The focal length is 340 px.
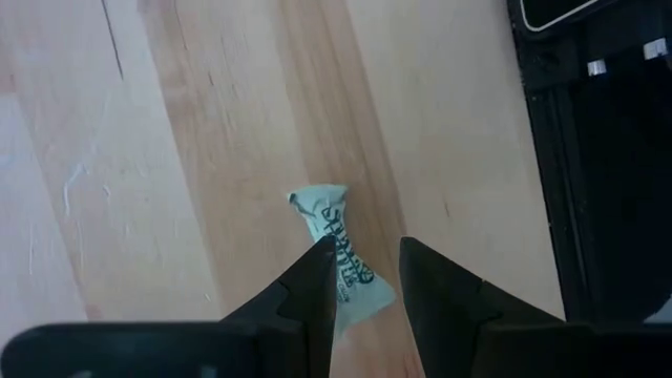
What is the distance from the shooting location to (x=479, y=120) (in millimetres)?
147

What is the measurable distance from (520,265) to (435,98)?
0.083 m

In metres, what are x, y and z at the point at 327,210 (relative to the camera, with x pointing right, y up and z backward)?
(-0.005, -0.007, -0.125)

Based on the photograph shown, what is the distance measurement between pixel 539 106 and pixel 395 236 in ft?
0.273

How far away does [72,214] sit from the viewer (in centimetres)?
12.1

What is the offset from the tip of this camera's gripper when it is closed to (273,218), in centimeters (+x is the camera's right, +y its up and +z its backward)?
(-3.6, 0.9, -2.4)

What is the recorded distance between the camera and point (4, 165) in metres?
0.117

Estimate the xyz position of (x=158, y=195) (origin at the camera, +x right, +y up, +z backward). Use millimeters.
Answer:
(-67, -1, -126)

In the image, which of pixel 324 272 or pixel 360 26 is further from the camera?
pixel 360 26

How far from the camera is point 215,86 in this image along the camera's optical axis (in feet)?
0.421

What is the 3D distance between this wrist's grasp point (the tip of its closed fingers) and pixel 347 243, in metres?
0.017

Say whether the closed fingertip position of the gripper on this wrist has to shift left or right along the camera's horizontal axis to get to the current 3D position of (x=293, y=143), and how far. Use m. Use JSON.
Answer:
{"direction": "left", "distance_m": 0.028}

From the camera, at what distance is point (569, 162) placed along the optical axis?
14.6 centimetres

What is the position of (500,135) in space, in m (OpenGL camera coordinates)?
(0.071, 0.025, -0.149)

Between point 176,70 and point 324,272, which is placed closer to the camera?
point 324,272

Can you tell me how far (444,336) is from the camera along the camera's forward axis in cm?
7.3

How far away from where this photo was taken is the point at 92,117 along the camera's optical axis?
0.121 metres

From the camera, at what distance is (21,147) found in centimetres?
11.7

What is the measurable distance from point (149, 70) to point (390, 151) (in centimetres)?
9.6

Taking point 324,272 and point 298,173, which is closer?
point 324,272

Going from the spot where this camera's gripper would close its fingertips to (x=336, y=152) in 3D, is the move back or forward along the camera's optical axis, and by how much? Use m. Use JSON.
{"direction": "forward", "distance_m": 0.027}

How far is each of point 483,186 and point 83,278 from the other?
0.162 meters

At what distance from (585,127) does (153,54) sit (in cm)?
17.5

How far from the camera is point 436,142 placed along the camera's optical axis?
0.144m

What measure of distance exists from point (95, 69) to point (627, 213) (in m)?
0.222
